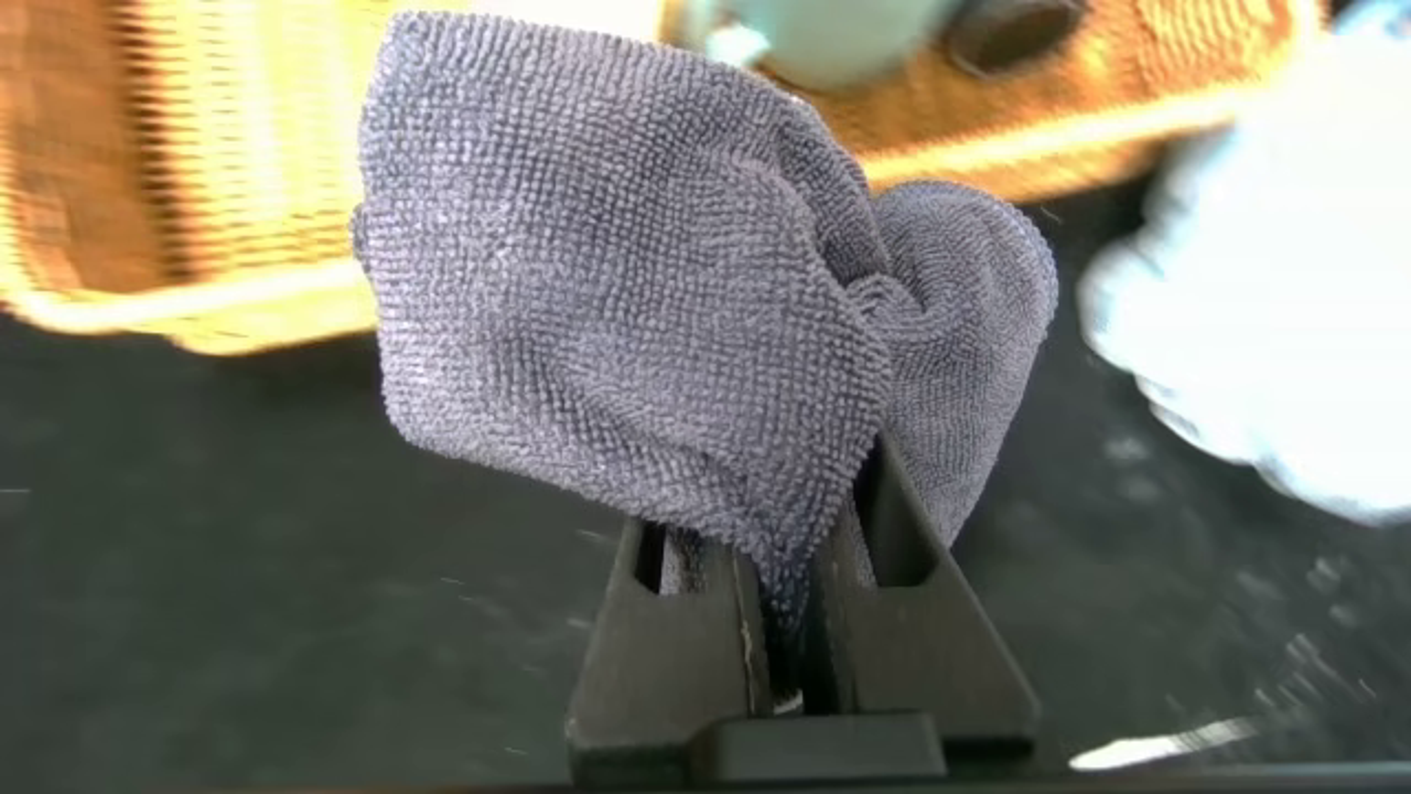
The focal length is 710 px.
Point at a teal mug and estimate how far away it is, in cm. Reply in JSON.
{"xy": [830, 43], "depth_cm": 22.9}
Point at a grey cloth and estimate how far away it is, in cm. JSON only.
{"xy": [669, 318], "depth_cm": 8.0}
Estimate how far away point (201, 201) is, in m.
0.258
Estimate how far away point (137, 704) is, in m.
0.249
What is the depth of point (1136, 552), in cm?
27.6
